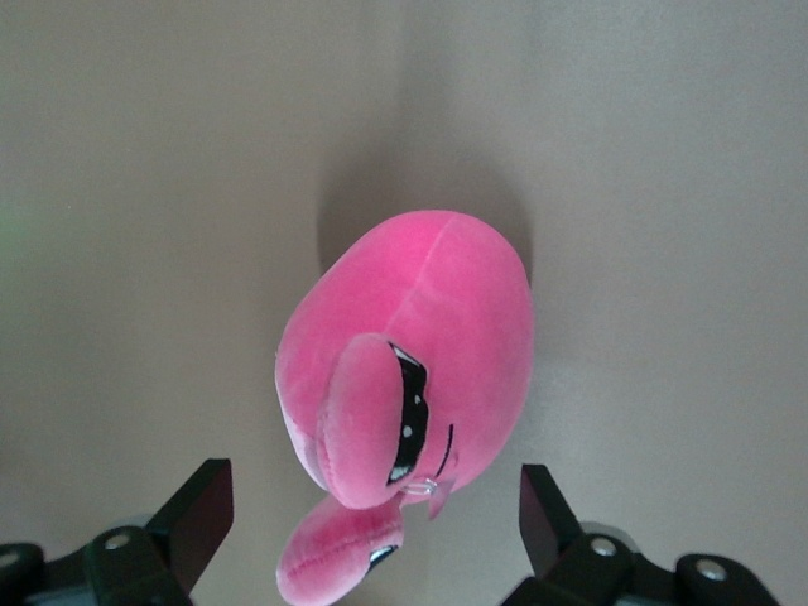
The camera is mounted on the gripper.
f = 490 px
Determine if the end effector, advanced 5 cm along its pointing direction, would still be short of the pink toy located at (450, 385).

Yes.

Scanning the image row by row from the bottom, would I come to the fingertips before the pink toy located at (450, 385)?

Yes.

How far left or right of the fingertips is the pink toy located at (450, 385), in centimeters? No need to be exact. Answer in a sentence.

Compared with the fingertips, the pink toy located at (450, 385) sits off to the side by 3 cm right.

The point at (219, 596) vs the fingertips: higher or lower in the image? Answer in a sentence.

In the image, the point at (219, 596) appears lower than the fingertips.

